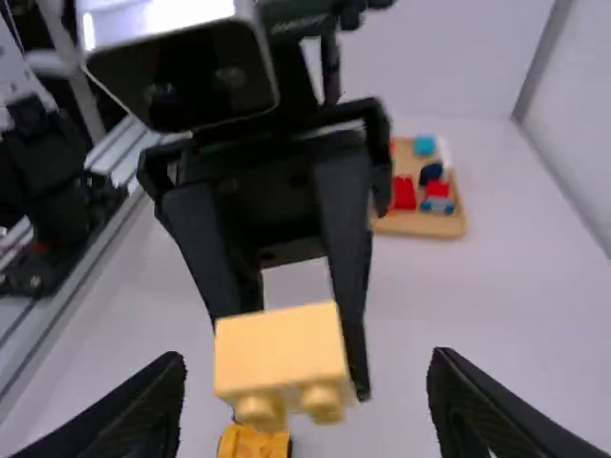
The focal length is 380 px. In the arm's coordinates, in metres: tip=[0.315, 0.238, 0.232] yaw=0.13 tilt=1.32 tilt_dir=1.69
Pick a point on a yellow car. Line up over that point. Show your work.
Yellow car: pixel (241, 441)
Where the gripper would land: (309, 370)
Gap right in the picture ≈ -0.052 m
Gap up in the picture ≈ 0.073 m (measured in the arm's xy plane; from this camera angle, the point appears below the landing spot)
Picture right, in the arm's axes = (cos(yaw), sin(yaw)) = (cos(0.13), sin(0.13)) = (0.992, 0.130)
Picture up, in the arm's axes = (-sin(yaw), cos(yaw)) = (-0.130, 0.992)
Move = gap right · picture right + gap up · picture up = -0.052 · (0.992, 0.130) + 0.073 · (-0.130, 0.992) = (-0.061, 0.066) m
Goal = tip + move = (0.315, 0.238) + (-0.061, 0.066) = (0.254, 0.304) m
Length of the move = √((-0.061)² + 0.066²) = 0.090 m
Already lined up (within 0.02 m)? 0.090 ≥ 0.02, so no
